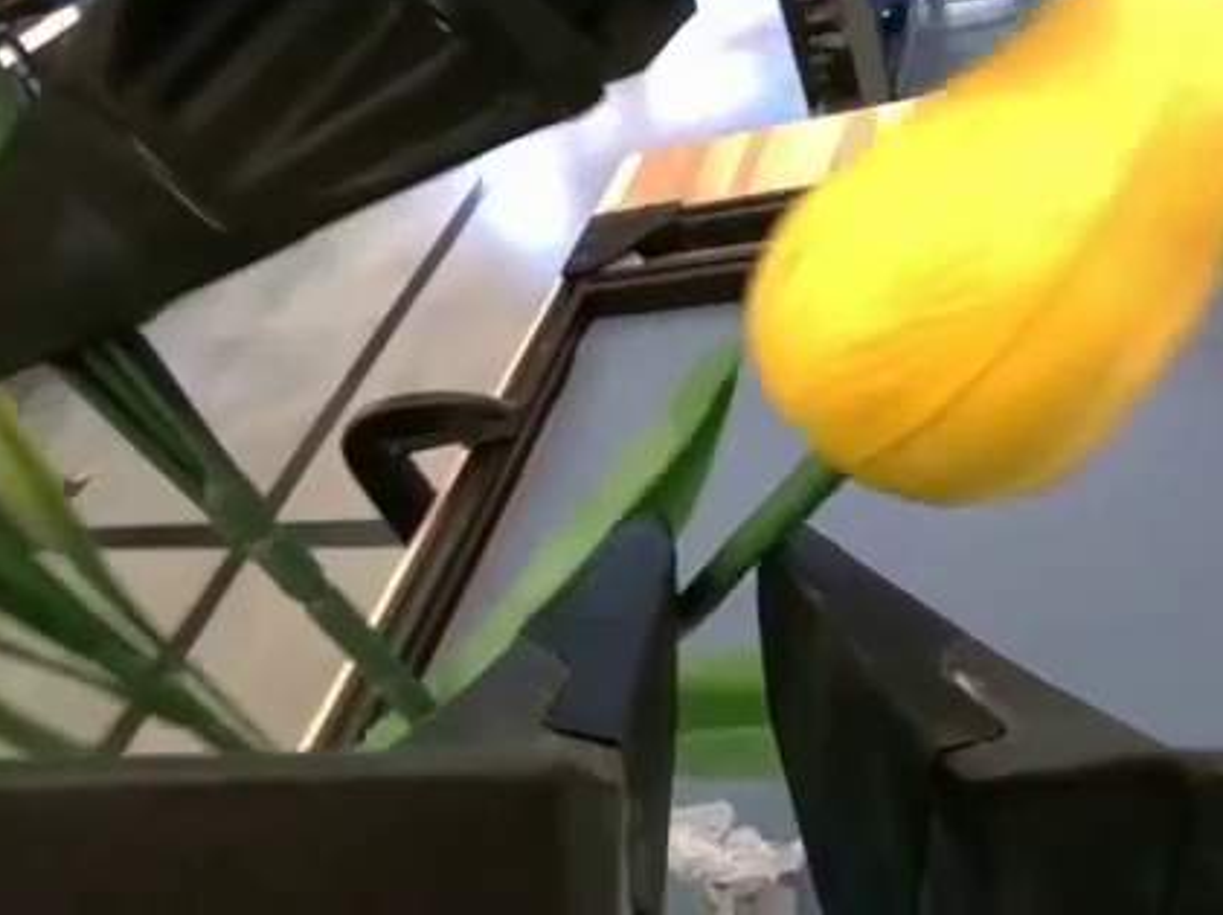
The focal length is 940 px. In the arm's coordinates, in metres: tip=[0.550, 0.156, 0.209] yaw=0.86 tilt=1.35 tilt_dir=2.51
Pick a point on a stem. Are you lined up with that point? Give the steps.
Stem: pixel (768, 527)
Spot straight below the gripper: below the image
Error right in the image ≈ 0.009 m
Error up in the image ≈ -0.006 m (measured parallel to the ground, though from here the point appears above the landing spot)
Image right, in the arm's axes = (cos(yaw), sin(yaw)) = (cos(0.86), sin(0.86)) = (0.652, 0.758)
Image up, in the arm's axes = (-sin(yaw), cos(yaw)) = (-0.758, 0.652)
Move = error right · image right + error up · image up = 0.009 · (0.652, 0.758) + (-0.006) · (-0.758, 0.652) = (0.010, 0.003) m
Target = tip + move = (0.550, 0.156) + (0.010, 0.003) = (0.560, 0.159) m
Length of the move = √(0.010² + 0.003²) = 0.010 m
Lined up (within 0.02 m)? 0.010 < 0.02, so yes
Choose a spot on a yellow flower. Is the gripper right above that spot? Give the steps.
Yellow flower: pixel (992, 271)
Spot straight below the gripper: below the image
Error right in the image ≈ 0.034 m
Error up in the image ≈ -0.009 m (measured parallel to the ground, though from here the point appears above the landing spot)
Image right, in the arm's axes = (cos(yaw), sin(yaw)) = (cos(0.86), sin(0.86)) = (0.652, 0.758)
Image up, in the arm's axes = (-sin(yaw), cos(yaw)) = (-0.758, 0.652)
Move = error right · image right + error up · image up = 0.034 · (0.652, 0.758) + (-0.009) · (-0.758, 0.652) = (0.029, 0.020) m
Target = tip + move = (0.550, 0.156) + (0.029, 0.020) = (0.579, 0.176) m
Length of the move = √(0.029² + 0.020²) = 0.035 m
Lined up (within 0.02 m)? 0.035 ≥ 0.02, so no
